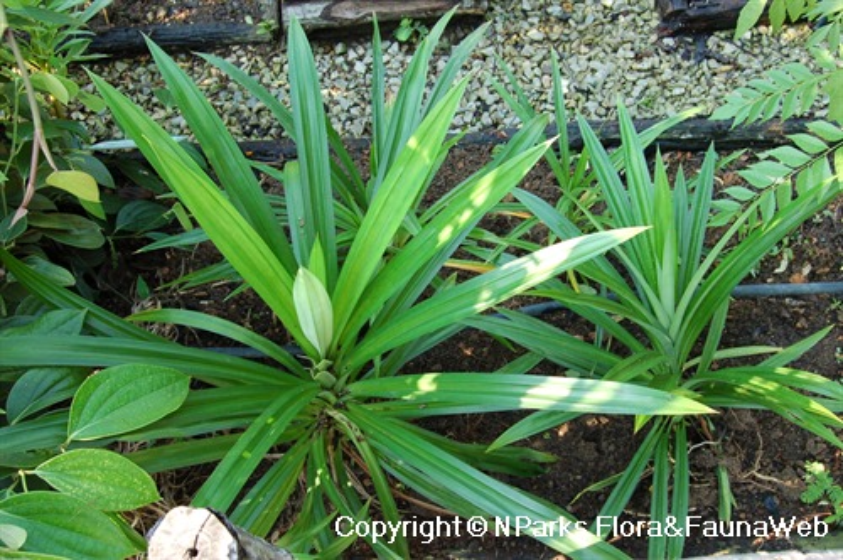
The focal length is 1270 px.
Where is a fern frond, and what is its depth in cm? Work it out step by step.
Location: (773, 95)
Edges: (712, 117), (826, 76)
Span in pixels = √((826 − 712)² + (117 − 76)²) = 121 px
Real span ≈ 19.2 cm
Distance from the camera = focal length × real span / span in pixels = 1270 × 19.2 / 121 = 201.5 cm
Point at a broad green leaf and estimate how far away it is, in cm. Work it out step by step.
Location: (516, 393)
Edges: (351, 390), (712, 410)
Span in pixels = √((712 − 351)² + (410 − 390)²) = 362 px
Real span ≈ 49.6 cm
Distance from the camera = focal length × real span / span in pixels = 1270 × 49.6 / 362 = 174.0 cm
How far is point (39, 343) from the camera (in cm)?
176.3
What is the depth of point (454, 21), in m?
2.806
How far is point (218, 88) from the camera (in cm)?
276.5
